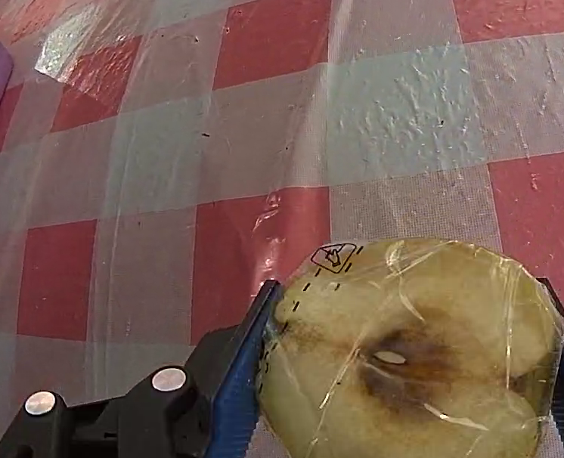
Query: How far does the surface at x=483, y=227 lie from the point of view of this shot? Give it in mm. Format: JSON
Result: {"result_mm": 139}
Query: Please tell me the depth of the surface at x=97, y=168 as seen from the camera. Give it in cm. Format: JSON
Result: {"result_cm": 21.5}
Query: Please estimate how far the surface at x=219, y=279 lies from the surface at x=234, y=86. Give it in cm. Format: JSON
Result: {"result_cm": 8.5}
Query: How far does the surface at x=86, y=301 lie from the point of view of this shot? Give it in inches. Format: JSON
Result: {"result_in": 7.5}
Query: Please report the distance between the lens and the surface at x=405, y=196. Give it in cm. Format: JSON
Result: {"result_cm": 15.2}
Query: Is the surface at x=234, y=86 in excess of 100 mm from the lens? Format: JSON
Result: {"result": true}
